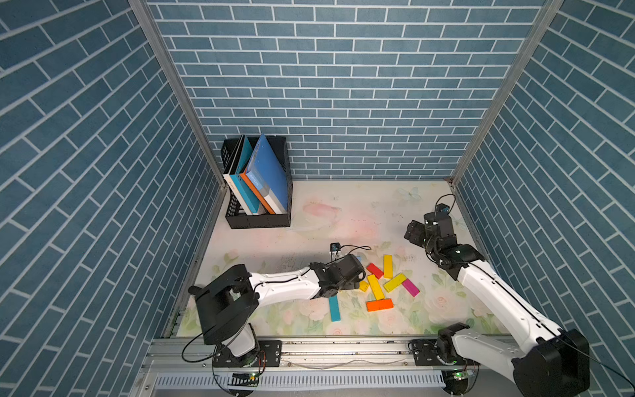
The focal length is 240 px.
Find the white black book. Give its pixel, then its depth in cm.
(242, 203), 93.3 cm
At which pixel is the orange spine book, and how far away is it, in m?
(262, 201), 0.944 m
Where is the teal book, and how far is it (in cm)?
(246, 194), 89.3 cm
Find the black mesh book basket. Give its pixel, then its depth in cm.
(238, 216), 110.4 cm
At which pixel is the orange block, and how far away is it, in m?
(374, 306), 0.851 m
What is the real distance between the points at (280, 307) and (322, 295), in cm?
31.4
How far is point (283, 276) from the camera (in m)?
0.54
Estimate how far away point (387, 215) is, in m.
1.11
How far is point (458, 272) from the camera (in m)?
0.56
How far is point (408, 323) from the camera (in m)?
0.82
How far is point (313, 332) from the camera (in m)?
0.80
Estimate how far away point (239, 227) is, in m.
1.04
